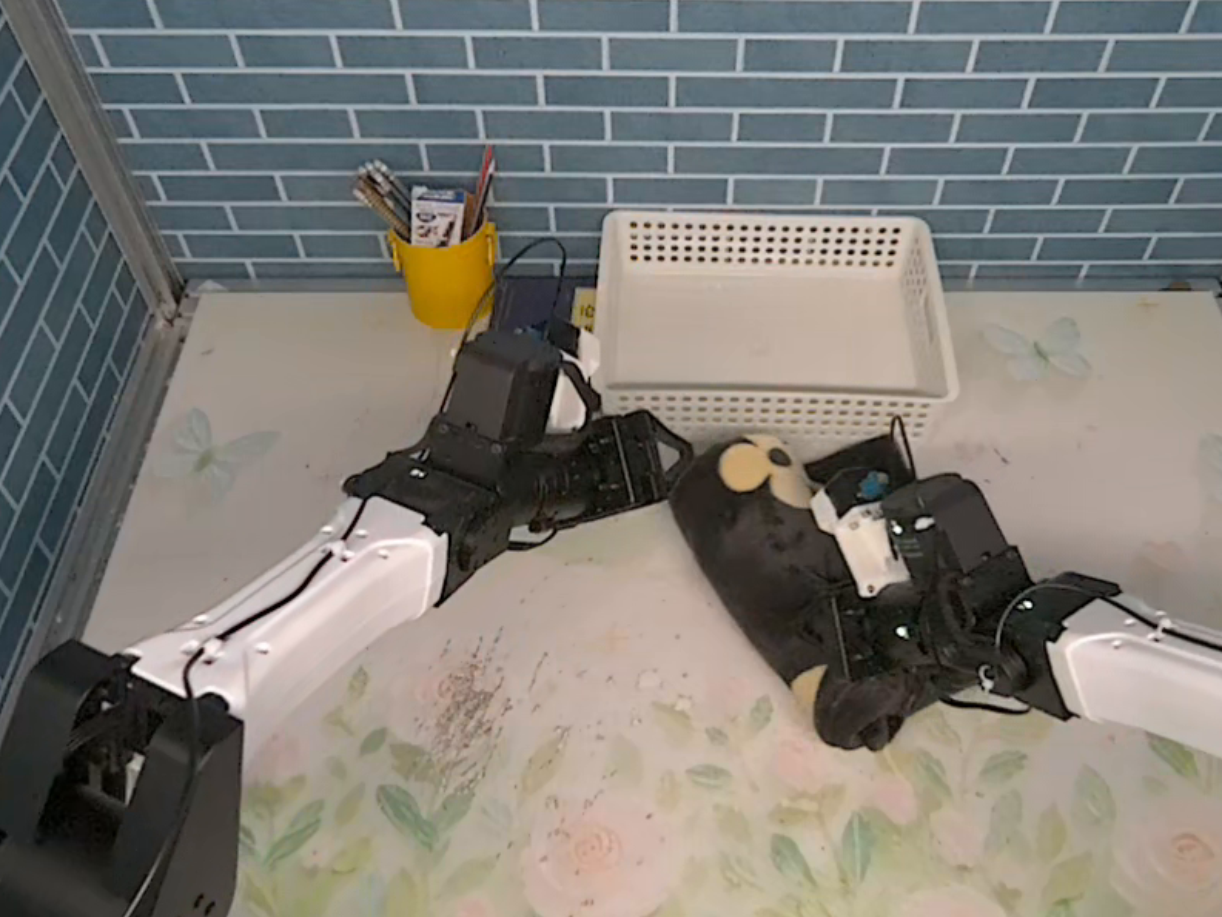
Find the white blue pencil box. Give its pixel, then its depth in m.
(438, 214), 1.071 m
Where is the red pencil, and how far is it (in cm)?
(487, 167), 112.9 cm
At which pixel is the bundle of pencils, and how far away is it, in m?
(373, 184), 1.074 m
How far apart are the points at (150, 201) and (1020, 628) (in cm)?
96.3
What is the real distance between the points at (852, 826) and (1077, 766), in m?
0.192
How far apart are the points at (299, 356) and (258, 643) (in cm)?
72.0
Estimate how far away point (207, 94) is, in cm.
108.4
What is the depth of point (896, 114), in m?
1.097
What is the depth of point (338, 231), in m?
1.219
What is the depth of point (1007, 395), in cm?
114.8
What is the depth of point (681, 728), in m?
0.920
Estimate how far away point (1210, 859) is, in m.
0.859
